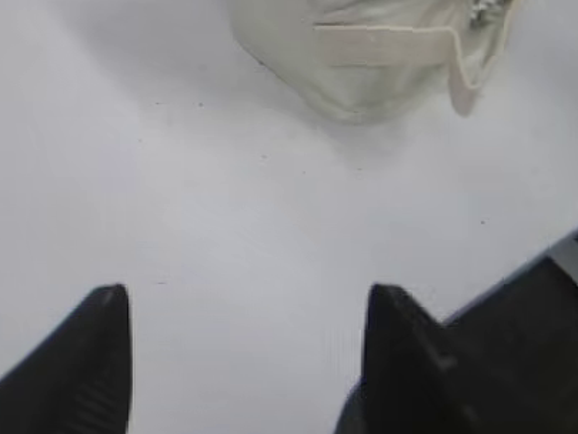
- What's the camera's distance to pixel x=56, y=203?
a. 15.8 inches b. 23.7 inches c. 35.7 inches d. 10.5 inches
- a.
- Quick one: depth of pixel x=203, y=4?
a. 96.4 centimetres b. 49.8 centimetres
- b.
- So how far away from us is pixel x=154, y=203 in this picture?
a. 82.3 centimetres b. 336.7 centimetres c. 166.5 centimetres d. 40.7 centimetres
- d.
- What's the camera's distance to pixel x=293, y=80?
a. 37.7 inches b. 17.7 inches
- b.
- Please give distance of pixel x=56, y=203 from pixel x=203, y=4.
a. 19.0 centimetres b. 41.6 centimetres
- a.
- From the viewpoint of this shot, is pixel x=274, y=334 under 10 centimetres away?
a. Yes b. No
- b.
